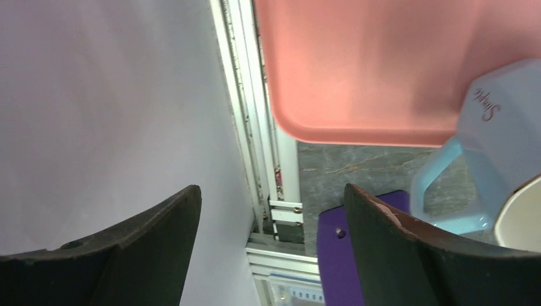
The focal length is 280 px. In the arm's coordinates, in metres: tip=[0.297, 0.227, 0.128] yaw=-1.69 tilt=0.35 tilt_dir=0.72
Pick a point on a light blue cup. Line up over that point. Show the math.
Light blue cup: pixel (496, 138)
Spot straight below the gripper: (305, 99)
Error right in the picture ≈ 0.115 m
Error up in the picture ≈ 0.022 m, after correcting for the viewing angle (in raw pixels, the point is below the landing spot)
Picture right, in the arm's axes = (cos(yaw), sin(yaw)) = (cos(-1.69), sin(-1.69)) = (-0.119, -0.993)
Picture up, in the arm's axes = (-sin(yaw), cos(yaw)) = (0.993, -0.119)
Move = error right × picture right + error up × picture up = 0.115 × (-0.119, -0.993) + 0.022 × (0.993, -0.119) = (0.008, -0.117) m
Target = tip + move = (0.297, 0.227) + (0.008, -0.117) = (0.305, 0.110) m
Length of the move = √(0.008² + (-0.117)²) = 0.117 m
Lined up to begin with (within 0.02 m)? 0.117 ≥ 0.02, so no
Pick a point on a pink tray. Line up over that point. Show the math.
Pink tray: pixel (374, 63)
Spot straight below the gripper: (305, 99)
Error right in the picture ≈ 0.050 m
Error up in the picture ≈ 0.035 m
Picture right, in the arm's axes = (cos(yaw), sin(yaw)) = (cos(-1.69), sin(-1.69)) = (-0.119, -0.993)
Picture up, in the arm's axes = (-sin(yaw), cos(yaw)) = (0.993, -0.119)
Move = error right × picture right + error up × picture up = 0.050 × (-0.119, -0.993) + 0.035 × (0.993, -0.119) = (0.029, -0.054) m
Target = tip + move = (0.297, 0.227) + (0.029, -0.054) = (0.326, 0.173) m
Length of the move = √(0.029² + (-0.054)²) = 0.061 m
Lined up to begin with (within 0.02 m)? 0.061 ≥ 0.02, so no
